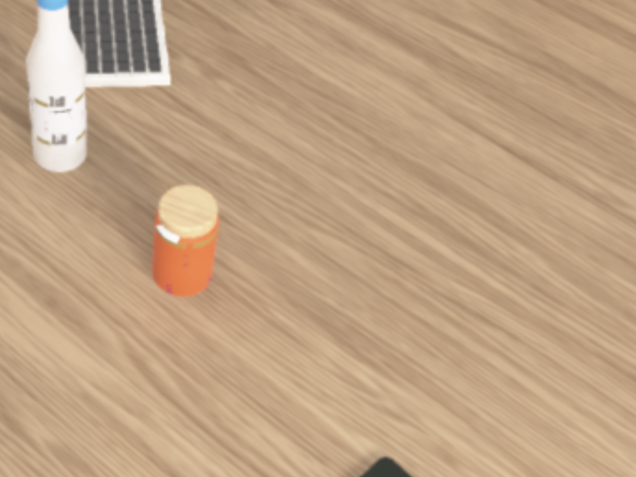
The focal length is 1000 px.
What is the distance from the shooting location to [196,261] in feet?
3.191

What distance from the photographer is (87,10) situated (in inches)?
49.34

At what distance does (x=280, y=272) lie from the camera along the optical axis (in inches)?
41.73

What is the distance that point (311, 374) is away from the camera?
988mm

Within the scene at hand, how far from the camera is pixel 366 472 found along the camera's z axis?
923mm

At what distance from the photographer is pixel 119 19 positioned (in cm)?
125.1

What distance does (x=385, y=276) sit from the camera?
3.544 ft
